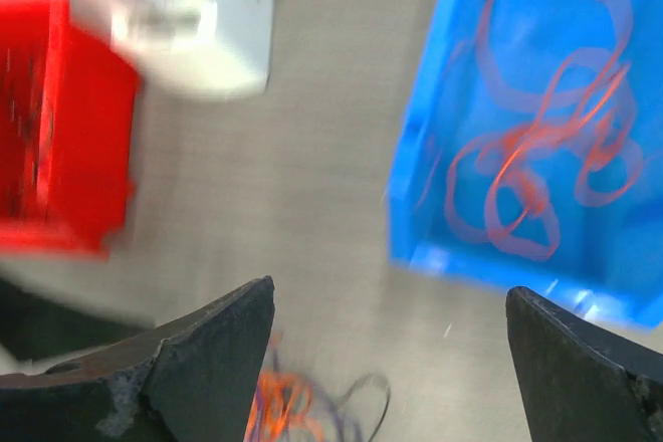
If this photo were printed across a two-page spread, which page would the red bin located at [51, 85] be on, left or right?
left

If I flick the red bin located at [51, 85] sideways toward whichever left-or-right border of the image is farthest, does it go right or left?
right

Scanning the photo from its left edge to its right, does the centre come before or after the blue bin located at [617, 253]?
before

